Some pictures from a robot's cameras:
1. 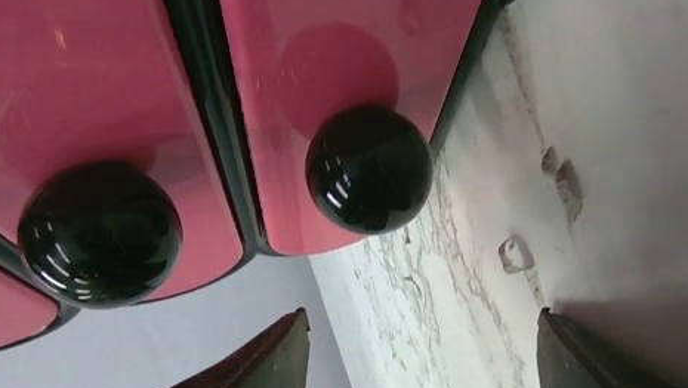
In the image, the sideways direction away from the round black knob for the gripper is right.
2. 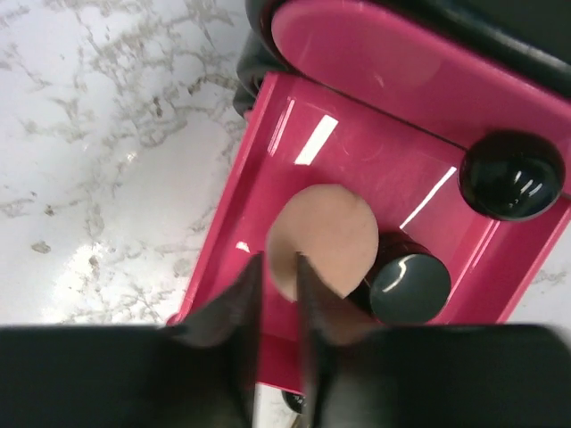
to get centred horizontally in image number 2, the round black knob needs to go left.
